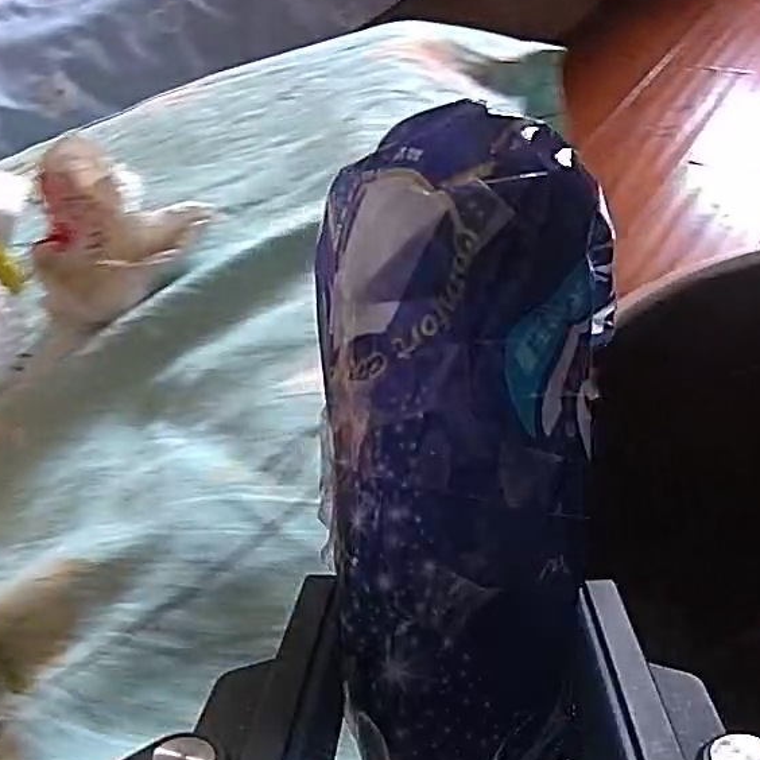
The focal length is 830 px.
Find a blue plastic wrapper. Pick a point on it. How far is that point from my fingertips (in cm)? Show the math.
Where the fingertips would meet: pixel (458, 617), depth ~ 12.9 cm
Blue plastic wrapper: pixel (468, 244), depth ~ 9.5 cm
Ahead = object depth - fingertip depth = 9.5 - 12.9 = -3.4 cm
Right of the fingertips ~ 0.1 cm
Down from the fingertips ~ -5.3 cm
Total distance = sqrt(ahead**2 + right**2 + down**2) = sqrt((-3.4)**2 + 0.1**2 + (-5.3)**2) = 6.3 cm
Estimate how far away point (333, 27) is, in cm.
93.8
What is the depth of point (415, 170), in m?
0.10
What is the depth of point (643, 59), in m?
1.38
